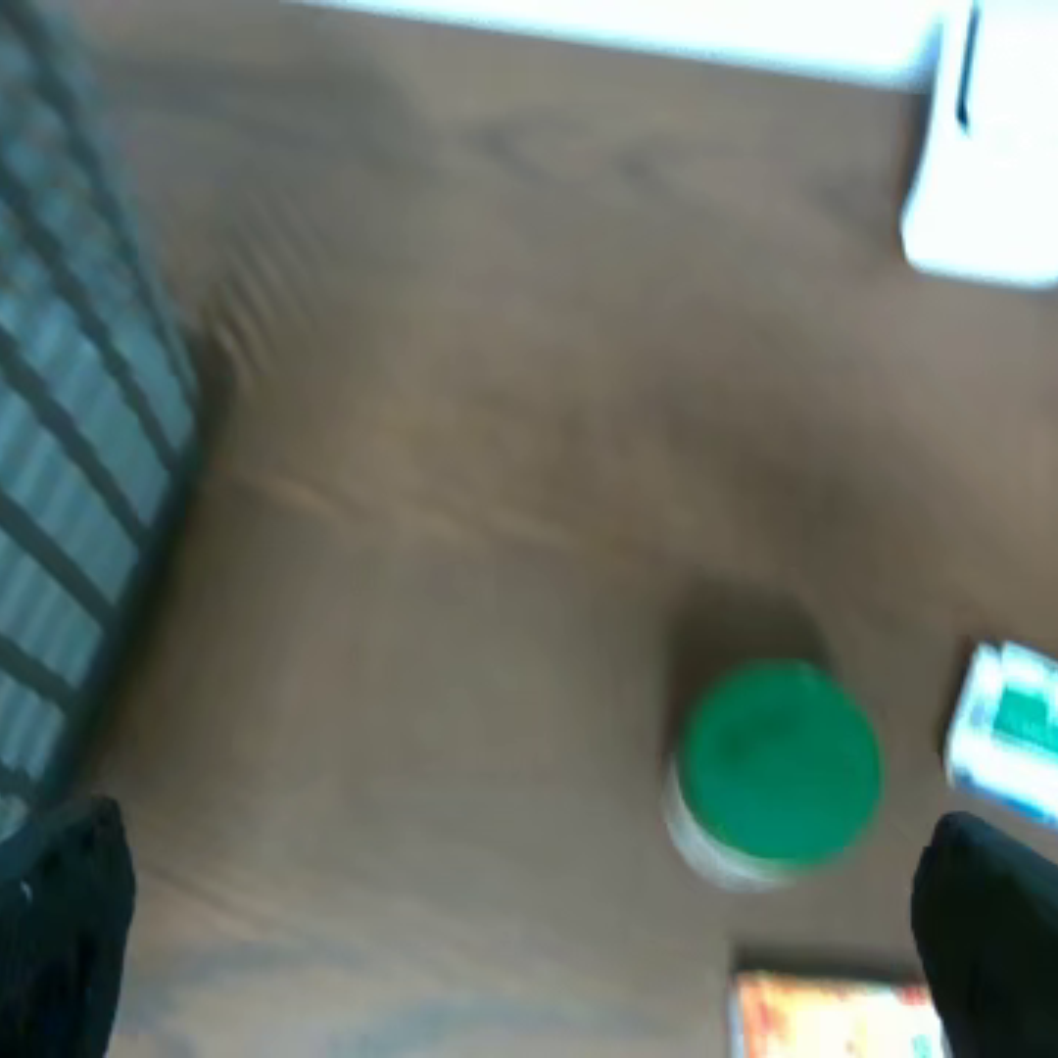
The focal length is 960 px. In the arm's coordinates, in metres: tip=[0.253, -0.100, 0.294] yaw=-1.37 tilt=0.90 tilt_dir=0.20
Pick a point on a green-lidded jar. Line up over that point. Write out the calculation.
Green-lidded jar: at (771, 783)
Where the gripper would land: (517, 953)
Offset right in the image: about 0.083 m
Offset up in the image: about 0.050 m
Image right, in the arm's axes = (cos(yaw), sin(yaw)) = (cos(-1.37), sin(-1.37)) = (0.199, -0.980)
Image up, in the arm's axes = (-sin(yaw), cos(yaw)) = (0.980, 0.199)
Move = offset right * image right + offset up * image up = 0.083 * (0.199, -0.980) + 0.050 * (0.980, 0.199) = (0.066, -0.071) m
Target = tip + move = (0.253, -0.100) + (0.066, -0.071) = (0.319, -0.171) m
Distance to move = sqrt(0.066^2 + (-0.071)^2) = 0.097 m
Lined up before moving (within 0.02 m)? 0.097 >= 0.02, so no
